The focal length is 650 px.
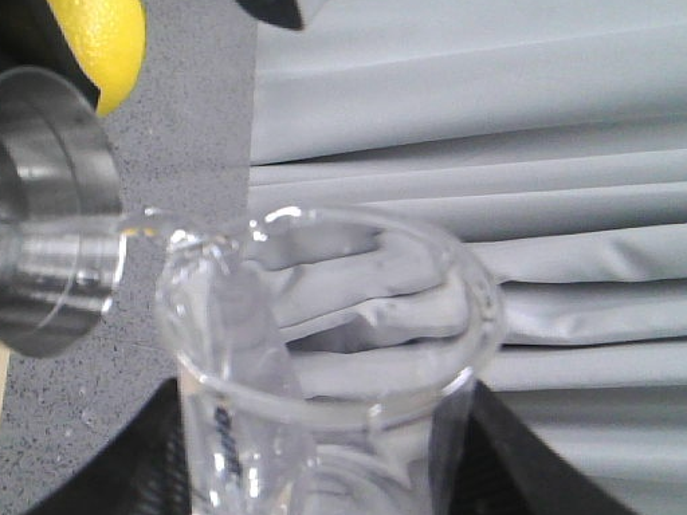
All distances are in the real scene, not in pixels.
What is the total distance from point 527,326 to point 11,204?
495 millimetres

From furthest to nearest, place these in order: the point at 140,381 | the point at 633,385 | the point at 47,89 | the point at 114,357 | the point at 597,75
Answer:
the point at 597,75 → the point at 633,385 → the point at 140,381 → the point at 114,357 → the point at 47,89

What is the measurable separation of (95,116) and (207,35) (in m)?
0.494

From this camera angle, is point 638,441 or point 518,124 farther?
point 518,124

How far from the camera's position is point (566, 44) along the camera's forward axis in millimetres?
629

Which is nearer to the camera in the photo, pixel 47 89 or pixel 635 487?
pixel 47 89

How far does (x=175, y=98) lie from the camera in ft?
1.691

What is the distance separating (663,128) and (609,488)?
32.5cm

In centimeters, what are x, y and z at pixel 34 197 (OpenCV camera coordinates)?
(-5.7, -1.1, 12.0)

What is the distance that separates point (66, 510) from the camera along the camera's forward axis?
74 mm

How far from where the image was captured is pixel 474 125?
64.1cm

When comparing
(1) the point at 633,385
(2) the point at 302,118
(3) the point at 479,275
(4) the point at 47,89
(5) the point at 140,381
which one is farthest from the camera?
(2) the point at 302,118

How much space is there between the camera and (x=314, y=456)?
0.086 metres

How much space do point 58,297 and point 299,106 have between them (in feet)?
1.910

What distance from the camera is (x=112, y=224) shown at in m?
0.127

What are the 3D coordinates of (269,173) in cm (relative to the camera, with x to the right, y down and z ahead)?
(-7.7, -8.7, 67.7)

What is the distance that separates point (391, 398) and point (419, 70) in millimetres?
614

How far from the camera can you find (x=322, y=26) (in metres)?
0.713

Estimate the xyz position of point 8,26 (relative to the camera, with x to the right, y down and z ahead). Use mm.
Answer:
(-75, -52, 147)

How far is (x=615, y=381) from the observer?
1.771 feet

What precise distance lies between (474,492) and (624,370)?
49.1 cm

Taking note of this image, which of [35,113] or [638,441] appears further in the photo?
[638,441]

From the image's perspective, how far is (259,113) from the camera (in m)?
0.688
